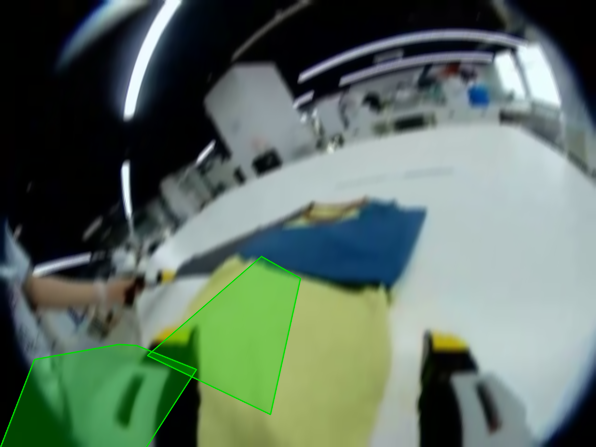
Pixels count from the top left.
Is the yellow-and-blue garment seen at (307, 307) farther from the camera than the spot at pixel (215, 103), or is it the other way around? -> the spot at pixel (215, 103)
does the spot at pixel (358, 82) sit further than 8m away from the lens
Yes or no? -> no
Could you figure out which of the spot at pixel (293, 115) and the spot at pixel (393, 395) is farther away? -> the spot at pixel (293, 115)
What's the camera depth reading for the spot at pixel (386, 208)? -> 0.29m
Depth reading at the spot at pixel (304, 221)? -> 0.38m
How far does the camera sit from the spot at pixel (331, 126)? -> 2.18m
